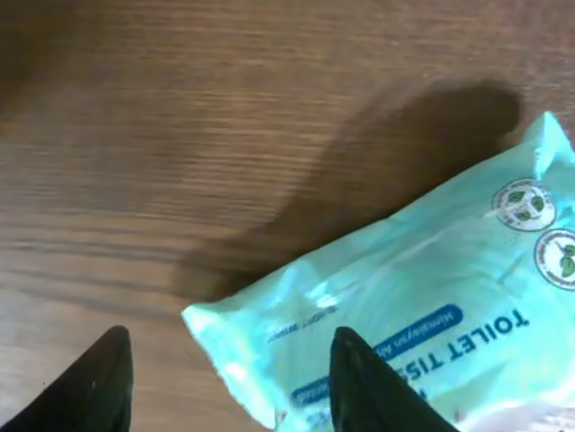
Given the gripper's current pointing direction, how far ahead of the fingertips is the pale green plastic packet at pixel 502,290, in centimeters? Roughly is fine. 2
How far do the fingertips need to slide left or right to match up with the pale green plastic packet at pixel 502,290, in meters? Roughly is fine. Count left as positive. -0.07
